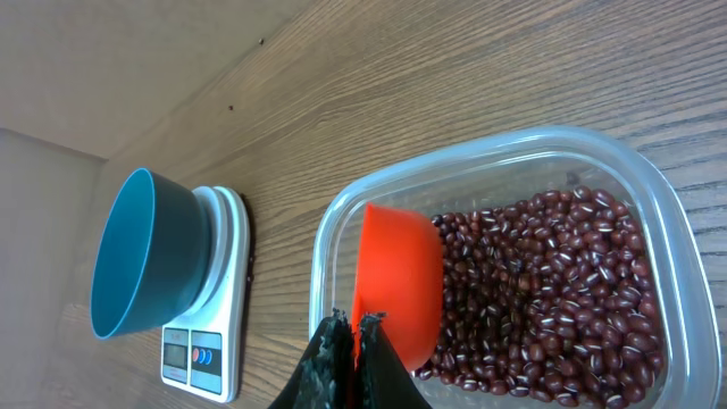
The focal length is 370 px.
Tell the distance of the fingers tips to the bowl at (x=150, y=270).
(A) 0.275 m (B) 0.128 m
A
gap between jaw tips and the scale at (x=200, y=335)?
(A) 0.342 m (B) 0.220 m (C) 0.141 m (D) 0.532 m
A
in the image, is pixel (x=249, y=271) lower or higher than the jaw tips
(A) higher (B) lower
A
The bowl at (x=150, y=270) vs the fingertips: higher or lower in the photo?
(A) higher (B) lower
A
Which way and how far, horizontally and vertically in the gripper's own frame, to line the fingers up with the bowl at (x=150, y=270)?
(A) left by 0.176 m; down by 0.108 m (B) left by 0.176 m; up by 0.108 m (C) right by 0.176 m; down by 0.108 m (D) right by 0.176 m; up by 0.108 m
A
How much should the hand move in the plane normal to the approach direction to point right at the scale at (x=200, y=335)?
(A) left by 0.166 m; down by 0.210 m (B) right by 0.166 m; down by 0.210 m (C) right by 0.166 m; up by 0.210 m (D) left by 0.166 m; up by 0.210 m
A
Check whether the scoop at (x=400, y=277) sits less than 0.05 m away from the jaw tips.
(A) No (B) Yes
B
